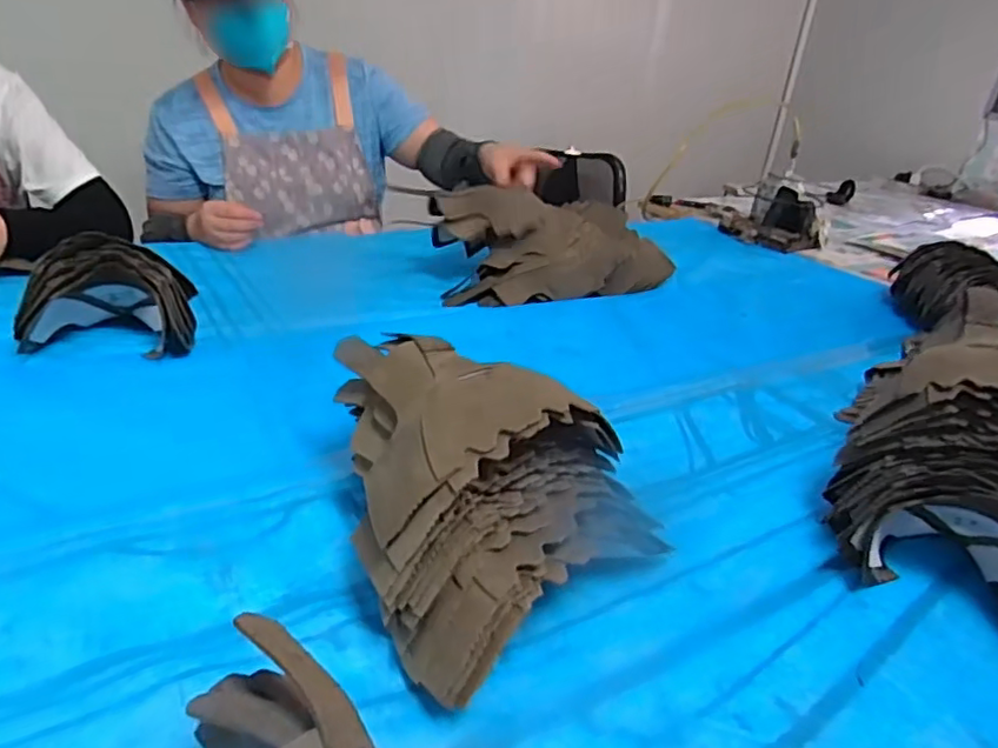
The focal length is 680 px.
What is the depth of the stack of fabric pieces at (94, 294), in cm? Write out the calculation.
Edge pixels: (22, 294), (197, 294)
True size ≈ 18.5 cm
Size in pixels = 197 - 22 = 175 px
Depth = focal length * true size / size in pixels = 680 * 18.5 / 175 = 71.9 cm
